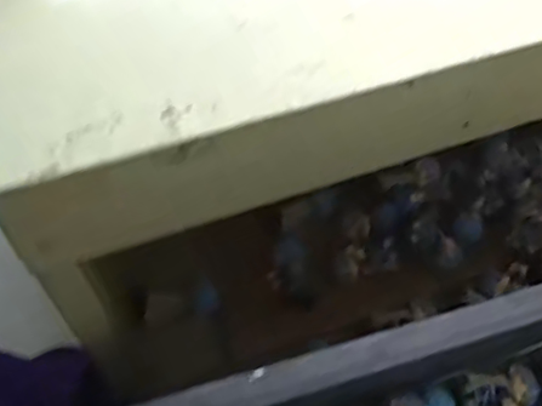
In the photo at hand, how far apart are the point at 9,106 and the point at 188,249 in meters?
0.234

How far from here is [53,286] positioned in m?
0.382

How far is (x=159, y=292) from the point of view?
53.8 cm

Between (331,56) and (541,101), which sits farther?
(541,101)

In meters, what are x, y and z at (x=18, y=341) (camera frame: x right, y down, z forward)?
(-0.202, 0.109, 0.614)

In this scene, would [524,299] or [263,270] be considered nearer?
[524,299]

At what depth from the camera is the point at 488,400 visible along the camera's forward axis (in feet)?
1.564

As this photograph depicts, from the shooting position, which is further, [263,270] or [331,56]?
[263,270]

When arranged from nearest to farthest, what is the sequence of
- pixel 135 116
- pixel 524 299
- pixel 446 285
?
pixel 135 116 → pixel 524 299 → pixel 446 285

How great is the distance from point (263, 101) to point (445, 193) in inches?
11.61

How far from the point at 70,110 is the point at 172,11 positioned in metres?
0.084

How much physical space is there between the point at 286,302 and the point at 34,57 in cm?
28.8

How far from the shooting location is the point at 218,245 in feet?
1.811

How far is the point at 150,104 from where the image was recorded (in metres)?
0.334

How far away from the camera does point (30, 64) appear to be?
0.346 meters

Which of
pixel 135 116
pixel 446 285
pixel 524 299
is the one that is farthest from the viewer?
pixel 446 285

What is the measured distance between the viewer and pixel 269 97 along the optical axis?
33.3cm

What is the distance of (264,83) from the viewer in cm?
33.9

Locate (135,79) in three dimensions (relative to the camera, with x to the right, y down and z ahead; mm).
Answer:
(-65, -61, 343)

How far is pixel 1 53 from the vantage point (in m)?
0.349

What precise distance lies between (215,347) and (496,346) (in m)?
0.208

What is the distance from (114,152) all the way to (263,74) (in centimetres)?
8.1

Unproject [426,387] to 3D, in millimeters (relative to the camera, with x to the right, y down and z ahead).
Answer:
(109, 126, 483)
